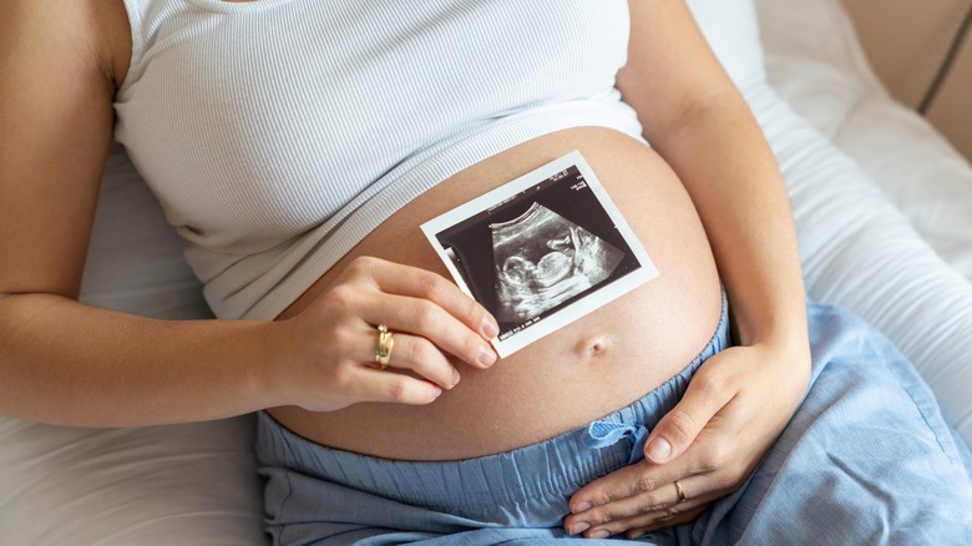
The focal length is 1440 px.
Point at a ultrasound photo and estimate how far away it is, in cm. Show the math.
Position in the image: (541, 249)
Edges: (444, 259), (638, 242)
Apparent size = √((638 − 444)² + (259 − 242)²) = 195 px
Actual size ≈ 11.6 cm
Distance from the camera = focal length × actual size / apparent size = 1440 × 11.6 / 195 = 85.7 cm
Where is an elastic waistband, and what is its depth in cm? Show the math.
Position in the image: (492, 470)
Edges: (264, 463), (728, 343)
Apparent size = √((728 − 264)² + (463 − 343)²) = 479 px
Actual size ≈ 28.6 cm
Distance from the camera = focal length × actual size / apparent size = 1440 × 28.6 / 479 = 86.0 cm
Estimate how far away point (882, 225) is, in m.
1.085
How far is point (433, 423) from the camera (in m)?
0.852
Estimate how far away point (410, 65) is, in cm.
88.0
